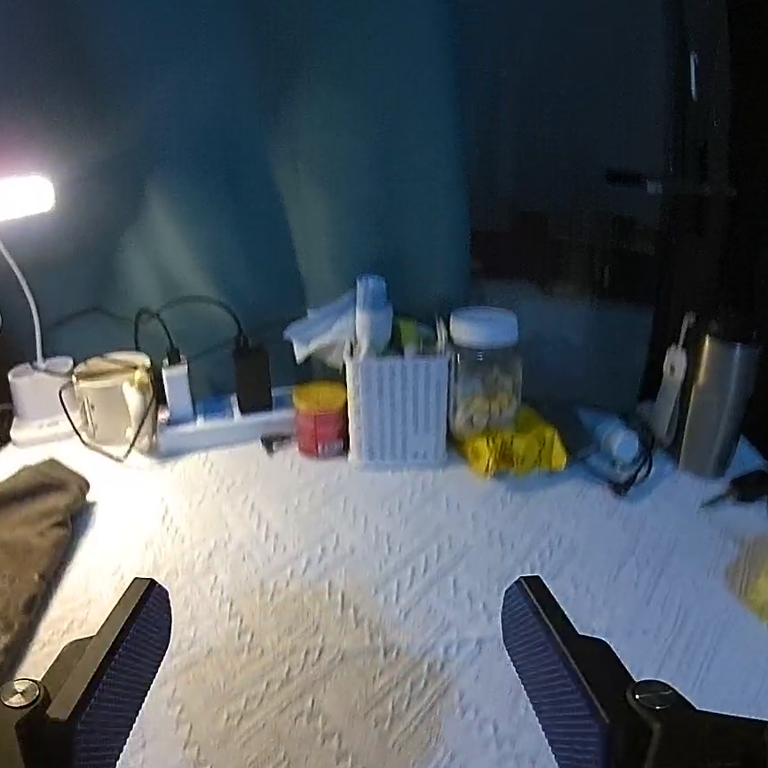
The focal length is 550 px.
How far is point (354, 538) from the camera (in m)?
0.45
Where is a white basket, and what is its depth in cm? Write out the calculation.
Pixel: (394, 395)
Opposite edges: (348, 413), (447, 409)
Apparent size = √((447 − 348)² + (413 − 409)²) = 99 px
Actual size ≈ 9.3 cm
Depth = focal length × actual size ÷ apparent size = 550 × 9.3 ÷ 99 = 51.7 cm
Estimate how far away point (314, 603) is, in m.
0.38
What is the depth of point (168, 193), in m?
0.49
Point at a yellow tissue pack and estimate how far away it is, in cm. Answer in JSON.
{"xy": [532, 447], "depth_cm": 48.5}
